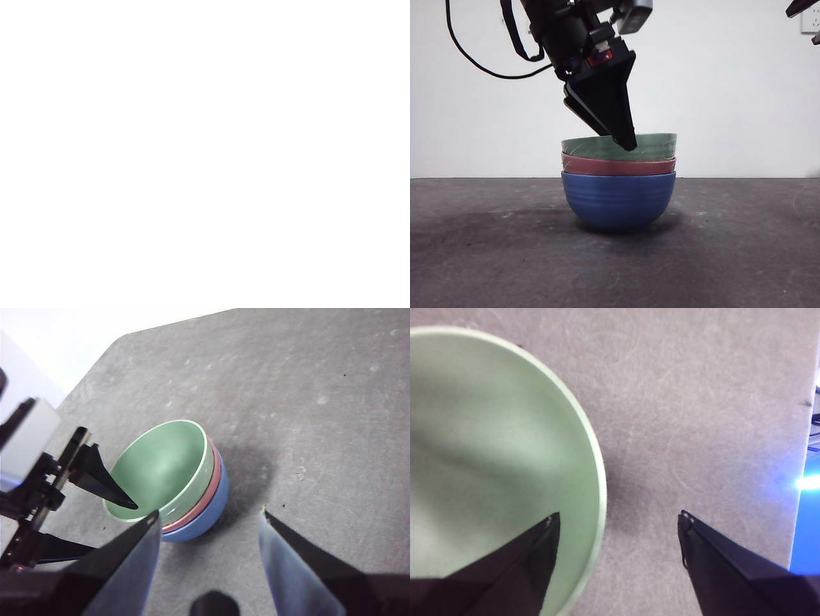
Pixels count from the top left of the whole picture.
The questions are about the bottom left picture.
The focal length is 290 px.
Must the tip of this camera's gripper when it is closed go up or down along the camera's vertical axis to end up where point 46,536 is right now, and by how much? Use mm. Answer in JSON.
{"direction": "down", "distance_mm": 44}

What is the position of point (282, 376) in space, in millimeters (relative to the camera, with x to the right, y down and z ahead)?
(126, -148, 508)

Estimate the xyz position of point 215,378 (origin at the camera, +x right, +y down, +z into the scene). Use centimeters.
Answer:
(1.2, -16.9, 59.3)

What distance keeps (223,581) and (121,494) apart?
157 millimetres

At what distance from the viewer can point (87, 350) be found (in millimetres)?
1095

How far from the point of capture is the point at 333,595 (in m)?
0.061

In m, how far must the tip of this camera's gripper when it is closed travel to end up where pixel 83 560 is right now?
0.064

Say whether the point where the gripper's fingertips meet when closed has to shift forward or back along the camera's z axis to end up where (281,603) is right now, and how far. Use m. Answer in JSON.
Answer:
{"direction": "back", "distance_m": 0.045}

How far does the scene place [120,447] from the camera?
0.594m

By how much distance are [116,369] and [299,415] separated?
23.50 inches

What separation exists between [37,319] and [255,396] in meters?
0.960

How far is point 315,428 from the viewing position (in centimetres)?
41.1

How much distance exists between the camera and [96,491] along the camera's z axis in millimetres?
322

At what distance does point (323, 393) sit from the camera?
44.3 cm

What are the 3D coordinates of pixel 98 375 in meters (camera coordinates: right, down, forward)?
(-0.331, -0.253, 0.859)

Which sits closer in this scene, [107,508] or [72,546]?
[72,546]

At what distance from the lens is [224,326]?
70.6 cm

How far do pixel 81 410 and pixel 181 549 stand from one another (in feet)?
1.812

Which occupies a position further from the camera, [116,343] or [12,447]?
[116,343]

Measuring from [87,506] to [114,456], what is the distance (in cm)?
11.1

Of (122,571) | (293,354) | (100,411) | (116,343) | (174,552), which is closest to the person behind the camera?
(122,571)

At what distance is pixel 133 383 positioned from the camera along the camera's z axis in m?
0.737

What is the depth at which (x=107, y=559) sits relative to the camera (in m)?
0.084

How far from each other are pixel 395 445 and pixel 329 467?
77mm

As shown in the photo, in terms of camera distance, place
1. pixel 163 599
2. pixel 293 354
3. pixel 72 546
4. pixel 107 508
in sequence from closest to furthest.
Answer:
pixel 72 546
pixel 107 508
pixel 163 599
pixel 293 354

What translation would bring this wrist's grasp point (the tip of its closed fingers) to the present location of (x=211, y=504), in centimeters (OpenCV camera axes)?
(0.2, 2.3, 19.4)
